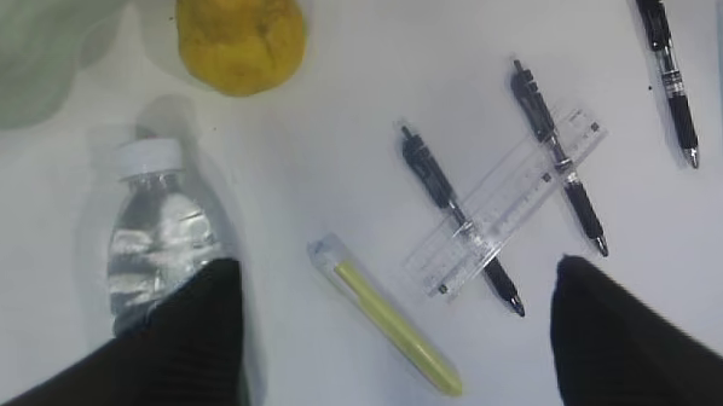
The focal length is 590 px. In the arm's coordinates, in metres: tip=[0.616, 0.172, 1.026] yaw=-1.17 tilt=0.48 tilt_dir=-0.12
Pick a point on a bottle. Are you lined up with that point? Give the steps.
Bottle: at (165, 237)
Where the gripper would land: (290, 212)
Error right in the image ≈ -0.067 m
Error up in the image ≈ -0.009 m
Image right, in the arm's axes = (cos(yaw), sin(yaw)) = (cos(-1.17), sin(-1.17)) = (0.390, -0.921)
Image up, in the arm's axes = (-sin(yaw), cos(yaw)) = (0.921, 0.390)
Move = error right × image right + error up × image up = -0.067 × (0.390, -0.921) + (-0.009) × (0.921, 0.390) = (-0.034, 0.058) m
Target = tip + move = (0.616, 0.172) + (-0.034, 0.058) = (0.582, 0.230) m
Length of the move = √((-0.034)² + 0.058²) = 0.067 m
Lined up (within 0.02 m)? 0.067 ≥ 0.02, so no
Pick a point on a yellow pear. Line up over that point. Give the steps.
Yellow pear: at (239, 19)
Where the gripper would land: (290, 212)
Error right in the image ≈ -0.033 m
Error up in the image ≈ 0.097 m
Image right, in the arm's axes = (cos(yaw), sin(yaw)) = (cos(-1.17), sin(-1.17)) = (0.390, -0.921)
Image up, in the arm's axes = (-sin(yaw), cos(yaw)) = (0.921, 0.390)
Move = error right × image right + error up × image up = -0.033 × (0.390, -0.921) + 0.097 × (0.921, 0.390) = (0.076, 0.068) m
Target = tip + move = (0.616, 0.172) + (0.076, 0.068) = (0.692, 0.240) m
Length of the move = √(0.076² + 0.068²) = 0.102 m
Lined up to begin with (within 0.02 m)? 0.102 ≥ 0.02, so no
